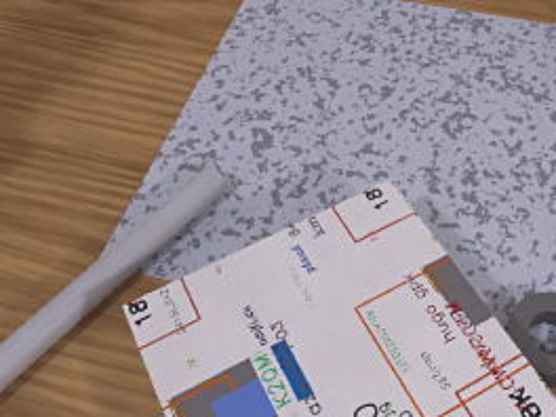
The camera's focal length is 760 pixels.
Need the camera-distance difference: the spot at (479, 230) minus the spot at (477, 304). Answer: 97 millimetres
Need the camera-distance difference: the spot at (306, 175) minus the spot at (445, 279). Answer: 132 millimetres
How much distance separates the camera from the spot at (405, 276)? Answer: 510 millimetres
distance from the spot at (477, 304) to the spot at (306, 175)? Answer: 200 millimetres
Camera distance of the spot at (538, 331)? Answer: 539 millimetres
How far from the camera would you say the spot at (266, 346) is? Answer: 493 millimetres
Roughly how far is the spot at (405, 276) from the spot at (266, 346) in the actual scene? Answer: 102 millimetres
